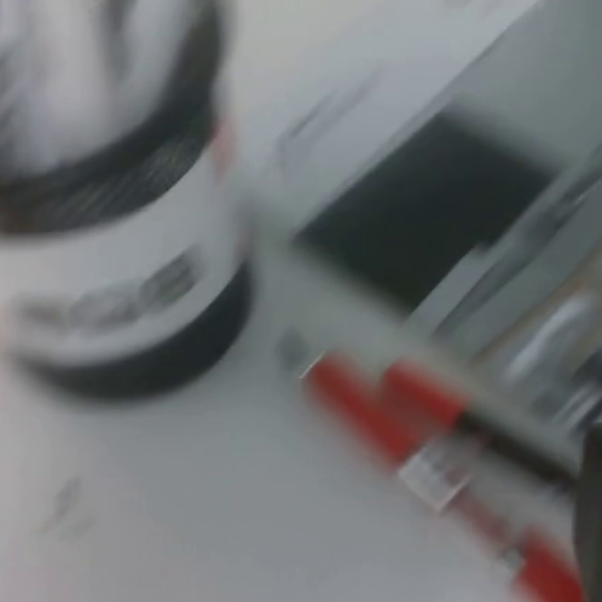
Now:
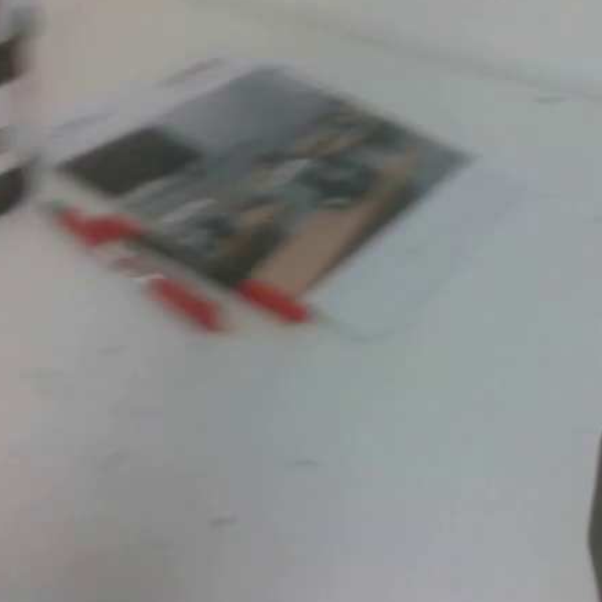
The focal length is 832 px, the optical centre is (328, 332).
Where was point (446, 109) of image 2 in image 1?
out of view
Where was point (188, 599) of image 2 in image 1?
out of view
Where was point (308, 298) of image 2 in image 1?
out of view
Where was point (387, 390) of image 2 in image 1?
out of view
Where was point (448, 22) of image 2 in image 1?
out of view
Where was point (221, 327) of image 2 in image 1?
out of view
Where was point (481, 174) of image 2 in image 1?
out of view
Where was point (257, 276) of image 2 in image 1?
out of view
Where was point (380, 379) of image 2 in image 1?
out of view
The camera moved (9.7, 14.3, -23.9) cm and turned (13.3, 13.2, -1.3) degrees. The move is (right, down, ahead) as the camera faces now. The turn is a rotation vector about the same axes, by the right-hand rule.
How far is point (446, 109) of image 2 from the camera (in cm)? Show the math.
Match in image 1: out of view, so can't triangulate
Estimated depth ~ 68.2 cm
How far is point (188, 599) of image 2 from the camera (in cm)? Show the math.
Match in image 1: out of view, so can't triangulate
Estimated depth ~ 33.2 cm
